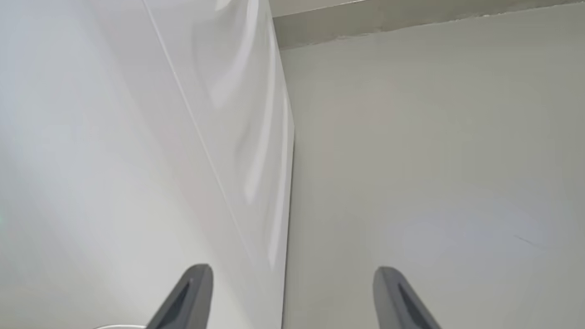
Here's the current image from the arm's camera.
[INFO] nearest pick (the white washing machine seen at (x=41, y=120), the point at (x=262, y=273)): The white washing machine seen at (x=41, y=120)
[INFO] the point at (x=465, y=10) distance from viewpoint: 787 mm
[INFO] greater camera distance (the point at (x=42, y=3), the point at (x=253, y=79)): The point at (x=253, y=79)
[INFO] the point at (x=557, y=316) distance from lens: 359 mm
